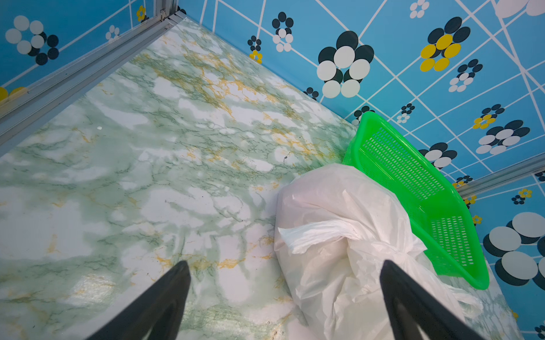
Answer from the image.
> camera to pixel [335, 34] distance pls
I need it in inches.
18.5 in
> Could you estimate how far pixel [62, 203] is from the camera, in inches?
8.8 in
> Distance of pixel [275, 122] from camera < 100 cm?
Yes
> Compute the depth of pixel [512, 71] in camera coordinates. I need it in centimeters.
44.9 cm
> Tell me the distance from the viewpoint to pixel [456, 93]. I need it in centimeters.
51.5 cm
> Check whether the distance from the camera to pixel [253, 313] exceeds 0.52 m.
No
